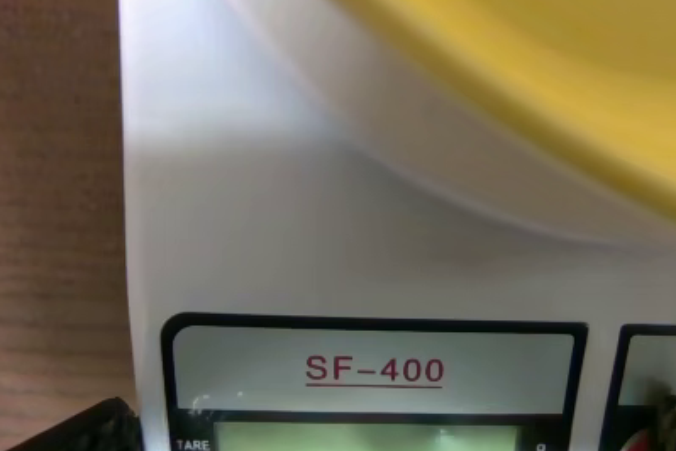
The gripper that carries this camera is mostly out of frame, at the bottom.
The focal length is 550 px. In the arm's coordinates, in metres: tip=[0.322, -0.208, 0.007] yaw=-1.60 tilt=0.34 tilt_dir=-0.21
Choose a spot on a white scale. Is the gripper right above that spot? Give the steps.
White scale: pixel (375, 423)
Going straight down, the gripper lands at: (398, 441)
Gap right in the picture: about -0.004 m
Gap up in the picture: about 0.004 m
Picture right, in the arm's axes = (cos(yaw), sin(yaw)) = (cos(-1.60), sin(-1.60)) = (-0.029, -1.000)
Picture up, in the arm's axes = (-sin(yaw), cos(yaw)) = (1.000, -0.029)
Move = gap right * picture right + gap up * picture up = -0.004 * (-0.029, -1.000) + 0.004 * (1.000, -0.029) = (0.004, 0.004) m
Goal = tip + move = (0.322, -0.208) + (0.004, 0.004) = (0.326, -0.204) m
Distance to move = sqrt(0.004^2 + 0.004^2) = 0.006 m
Lined up (within 0.02 m)? 0.006 < 0.02, so yes
